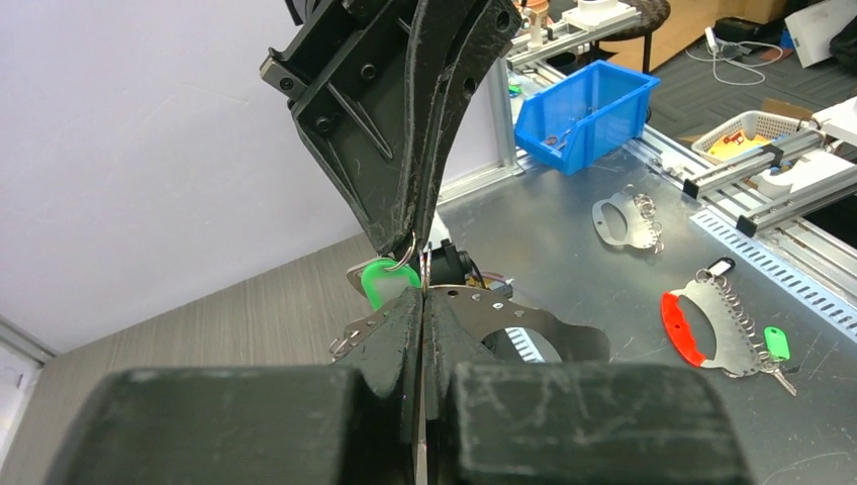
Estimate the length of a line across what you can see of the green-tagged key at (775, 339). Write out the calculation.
True size ≈ 4.2 cm
Edges: (773, 327), (780, 360)
Size in pixels = sqrt((780 - 773)^2 + (360 - 327)^2) = 34 px
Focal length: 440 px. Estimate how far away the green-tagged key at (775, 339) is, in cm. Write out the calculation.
Distance = focal length * true size / size in pixels = 440 * 4.2 / 34 = 54.4 cm
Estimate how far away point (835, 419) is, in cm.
46.9
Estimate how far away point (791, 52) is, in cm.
251.2
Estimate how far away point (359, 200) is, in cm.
16.9
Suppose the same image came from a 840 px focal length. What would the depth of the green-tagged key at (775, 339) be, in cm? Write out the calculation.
Distance = focal length * true size / size in pixels = 840 * 4.2 / 34 = 103.8 cm
